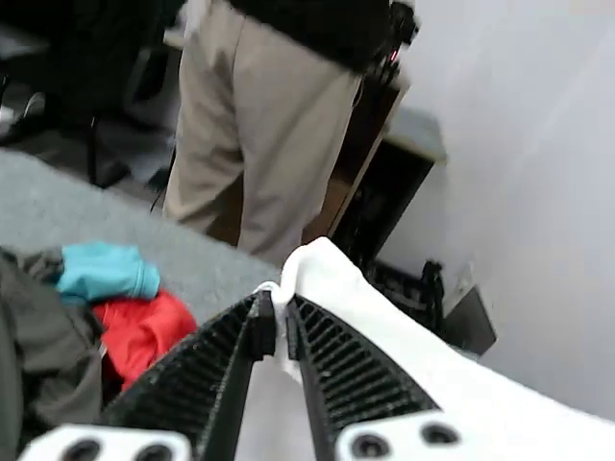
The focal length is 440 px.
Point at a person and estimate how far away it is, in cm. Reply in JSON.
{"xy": [260, 125], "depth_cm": 74.6}
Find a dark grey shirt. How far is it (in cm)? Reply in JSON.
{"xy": [38, 345], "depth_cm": 41.8}
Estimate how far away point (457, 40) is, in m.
1.36
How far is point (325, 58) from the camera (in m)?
0.69
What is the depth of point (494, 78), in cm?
133.9
